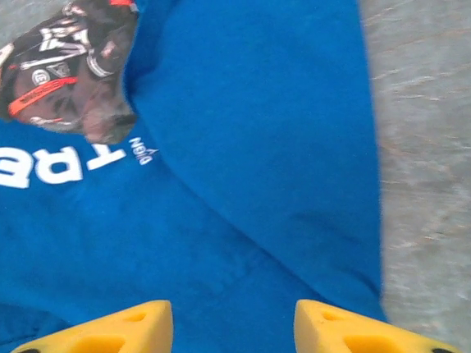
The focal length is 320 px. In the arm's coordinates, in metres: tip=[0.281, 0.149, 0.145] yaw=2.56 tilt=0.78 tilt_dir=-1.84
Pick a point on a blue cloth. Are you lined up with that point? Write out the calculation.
Blue cloth: pixel (233, 208)
Where the gripper would land, going straight down: (286, 299)
Error right in the image ≈ -0.031 m
Error up in the image ≈ 0.058 m
Image right, in the arm's axes = (cos(yaw), sin(yaw)) = (cos(2.56), sin(2.56)) = (-0.836, 0.549)
Image up, in the arm's axes = (-sin(yaw), cos(yaw)) = (-0.549, -0.836)
Move = error right × image right + error up × image up = -0.031 × (-0.836, 0.549) + 0.058 × (-0.549, -0.836) = (-0.006, -0.066) m
Goal = tip + move = (0.281, 0.149) + (-0.006, -0.066) = (0.275, 0.083) m
Length of the move = √((-0.006)² + (-0.066)²) = 0.066 m
Lined up (within 0.02 m)? 0.066 ≥ 0.02, so no
